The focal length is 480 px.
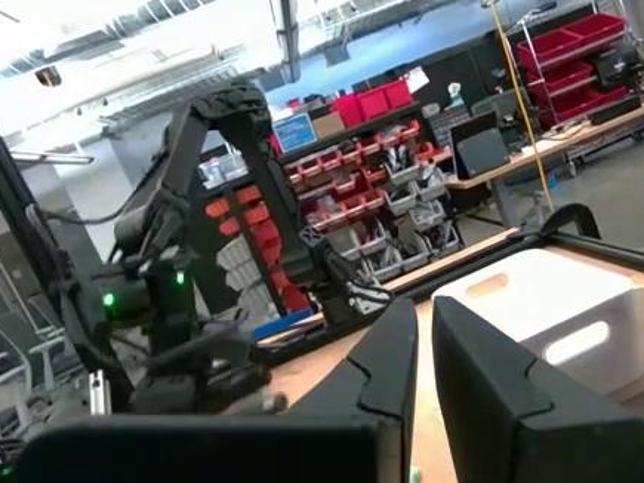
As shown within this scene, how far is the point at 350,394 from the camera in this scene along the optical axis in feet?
0.205

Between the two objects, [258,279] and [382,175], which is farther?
[258,279]

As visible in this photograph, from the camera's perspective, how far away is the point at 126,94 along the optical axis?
4.824 meters

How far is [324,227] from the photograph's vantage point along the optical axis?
2468mm

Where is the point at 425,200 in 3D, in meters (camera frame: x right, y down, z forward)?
(0.531, -0.206, 2.386)

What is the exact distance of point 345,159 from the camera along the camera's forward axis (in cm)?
243.2

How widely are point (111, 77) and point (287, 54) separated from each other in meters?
1.608

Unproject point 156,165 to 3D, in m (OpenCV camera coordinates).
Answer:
(-0.199, -0.093, 0.605)

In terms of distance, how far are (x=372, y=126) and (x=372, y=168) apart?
214 mm

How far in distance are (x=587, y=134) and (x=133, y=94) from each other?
4.141 metres

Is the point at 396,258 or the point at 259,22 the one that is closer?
the point at 396,258

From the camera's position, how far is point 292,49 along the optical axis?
4687 millimetres

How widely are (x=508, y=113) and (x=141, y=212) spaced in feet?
8.506

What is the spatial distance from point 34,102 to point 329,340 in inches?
182.05

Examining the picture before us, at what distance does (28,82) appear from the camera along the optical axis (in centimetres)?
425.2

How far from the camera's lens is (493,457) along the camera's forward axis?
64mm

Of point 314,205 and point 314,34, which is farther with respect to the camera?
point 314,34

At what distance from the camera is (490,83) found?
407.7 centimetres

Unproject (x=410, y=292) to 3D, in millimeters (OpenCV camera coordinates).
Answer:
(147, 84, 775)

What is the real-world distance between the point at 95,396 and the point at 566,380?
79.2cm

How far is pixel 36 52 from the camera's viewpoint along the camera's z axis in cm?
393.3

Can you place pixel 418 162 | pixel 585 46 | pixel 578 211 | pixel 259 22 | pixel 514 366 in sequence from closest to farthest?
1. pixel 514 366
2. pixel 578 211
3. pixel 418 162
4. pixel 585 46
5. pixel 259 22

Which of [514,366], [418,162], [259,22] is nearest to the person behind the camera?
[514,366]
